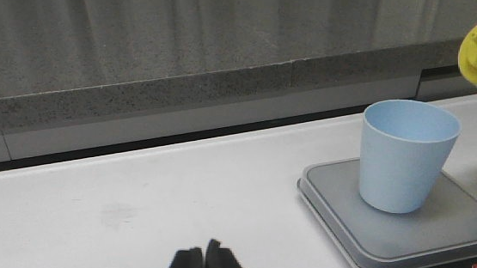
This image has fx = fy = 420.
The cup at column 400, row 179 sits 0.36m from the camera.
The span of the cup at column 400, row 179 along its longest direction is 0.10m.
